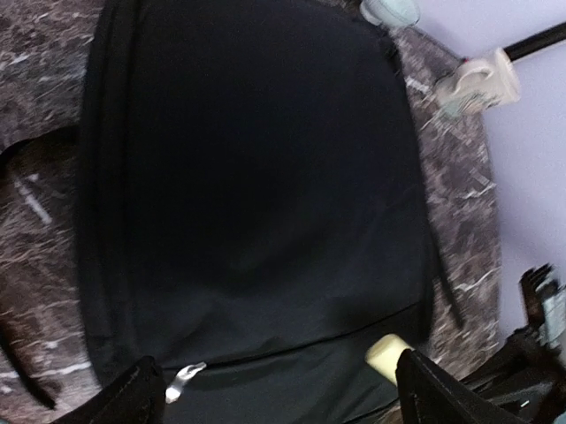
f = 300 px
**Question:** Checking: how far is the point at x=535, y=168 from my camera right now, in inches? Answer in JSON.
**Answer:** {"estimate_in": 19.7}

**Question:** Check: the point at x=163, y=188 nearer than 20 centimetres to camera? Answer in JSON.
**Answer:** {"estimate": true}

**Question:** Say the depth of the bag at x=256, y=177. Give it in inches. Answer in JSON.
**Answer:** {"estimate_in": 7.3}

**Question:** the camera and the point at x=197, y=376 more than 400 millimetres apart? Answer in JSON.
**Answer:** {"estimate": false}

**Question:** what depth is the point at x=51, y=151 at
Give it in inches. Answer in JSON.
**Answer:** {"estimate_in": 8.0}

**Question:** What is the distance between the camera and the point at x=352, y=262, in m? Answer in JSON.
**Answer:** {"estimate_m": 0.210}

